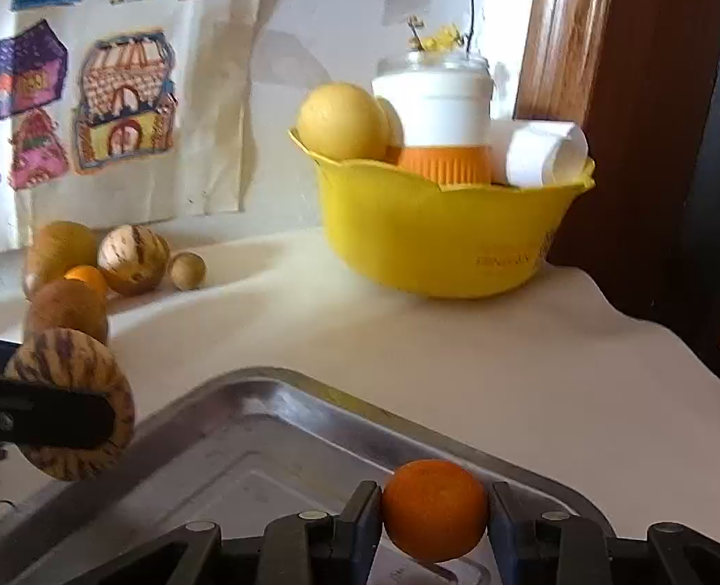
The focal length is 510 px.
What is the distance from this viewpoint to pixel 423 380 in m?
0.276

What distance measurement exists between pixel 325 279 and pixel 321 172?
8.2 cm

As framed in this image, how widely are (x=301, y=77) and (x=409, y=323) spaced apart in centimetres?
23.1

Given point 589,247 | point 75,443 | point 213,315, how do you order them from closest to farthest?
point 75,443, point 213,315, point 589,247

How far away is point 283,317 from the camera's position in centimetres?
32.8

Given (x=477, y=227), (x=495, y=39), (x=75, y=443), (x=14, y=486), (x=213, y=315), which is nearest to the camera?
(x=75, y=443)

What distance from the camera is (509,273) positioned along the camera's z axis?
33.3 centimetres

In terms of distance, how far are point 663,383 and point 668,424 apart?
0.041 m

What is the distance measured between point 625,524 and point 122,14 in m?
0.443

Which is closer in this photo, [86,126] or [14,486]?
[14,486]

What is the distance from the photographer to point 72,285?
25.4 centimetres

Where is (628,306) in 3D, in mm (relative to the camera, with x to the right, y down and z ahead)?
(309, 9, 544)

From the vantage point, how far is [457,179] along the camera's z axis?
0.326m

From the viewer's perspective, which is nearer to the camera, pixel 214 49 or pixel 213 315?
pixel 213 315

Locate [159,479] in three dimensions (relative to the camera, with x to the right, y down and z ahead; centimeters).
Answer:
(-9.0, 7.7, 20.3)

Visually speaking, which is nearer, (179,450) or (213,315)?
(179,450)

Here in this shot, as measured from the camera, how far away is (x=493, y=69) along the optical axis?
43.6 cm

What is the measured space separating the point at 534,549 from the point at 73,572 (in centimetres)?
17.1

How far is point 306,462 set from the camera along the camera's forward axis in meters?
0.216

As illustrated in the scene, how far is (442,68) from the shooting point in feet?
1.019

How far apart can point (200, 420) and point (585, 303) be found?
0.282 meters

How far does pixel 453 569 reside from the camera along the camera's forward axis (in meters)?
0.165

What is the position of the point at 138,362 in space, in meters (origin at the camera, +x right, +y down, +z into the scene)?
(-0.129, 0.036, 0.279)
